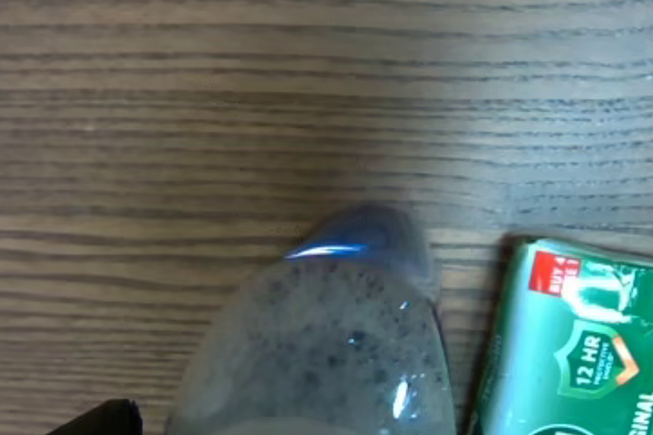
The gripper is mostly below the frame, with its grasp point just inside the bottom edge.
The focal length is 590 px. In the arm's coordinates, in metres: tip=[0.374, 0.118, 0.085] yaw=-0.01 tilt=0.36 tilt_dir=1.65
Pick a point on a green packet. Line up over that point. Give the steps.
Green packet: pixel (603, 314)
Spot straight below the gripper: (422, 302)
Gap right in the picture ~ 0.050 m
Gap up in the picture ~ 0.003 m
Picture right, in the arm's axes = (cos(yaw), sin(yaw)) = (cos(-0.01), sin(-0.01)) = (1.000, -0.010)
Picture up, in the arm's axes = (-sin(yaw), cos(yaw)) = (0.010, 1.000)
Move = gap right * picture right + gap up * picture up = 0.050 * (1.000, -0.010) + 0.003 * (0.010, 1.000) = (0.050, 0.003) m
Goal = tip + move = (0.374, 0.118) + (0.050, 0.003) = (0.424, 0.121) m
Length of the move = sqrt(0.050**2 + 0.003**2) = 0.050 m
Already lined up (within 0.02 m)? 0.050 >= 0.02, so no
